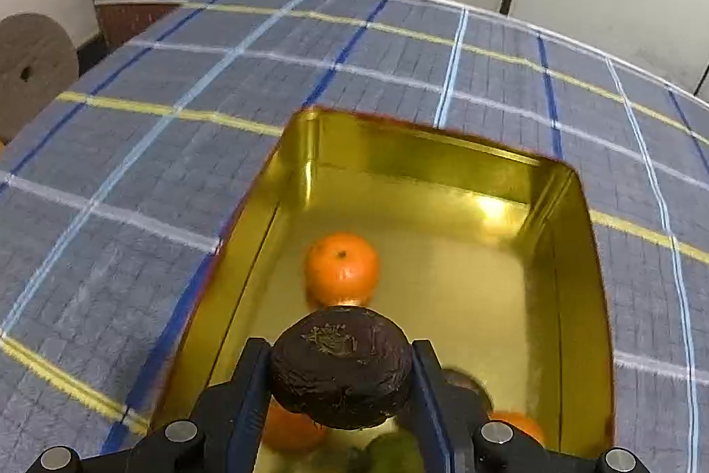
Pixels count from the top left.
> Would it be a mistake to say the smooth round orange located at (340, 268) is farther from the camera than the shrivelled dark-brown fruit located at (340, 362)?
No
> Does the smooth round orange located at (340, 268) fall short of being as far from the camera as the shrivelled dark-brown fruit located at (340, 362)?
No
